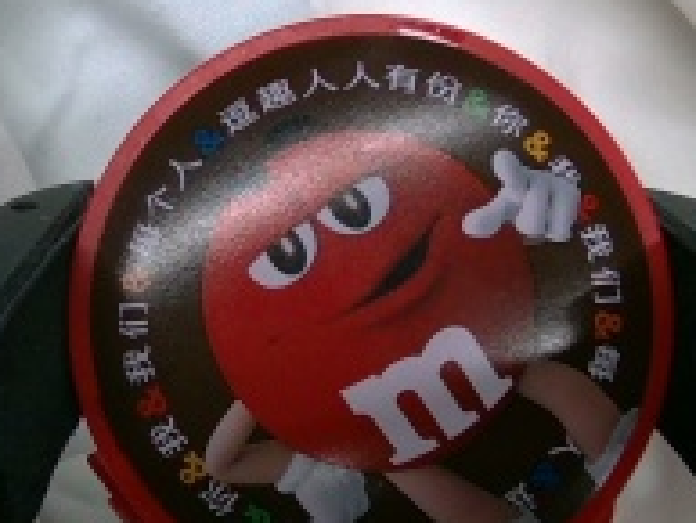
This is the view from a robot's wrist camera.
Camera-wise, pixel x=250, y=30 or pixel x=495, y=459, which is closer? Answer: Pixel x=495, y=459.
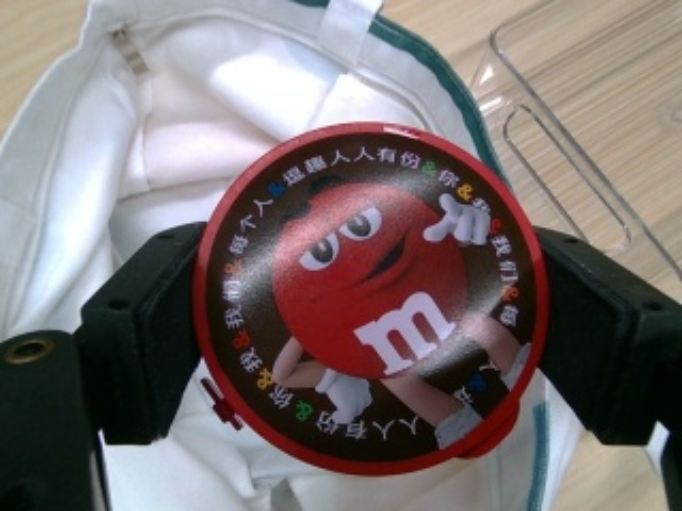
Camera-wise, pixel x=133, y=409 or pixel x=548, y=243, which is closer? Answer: Pixel x=133, y=409.
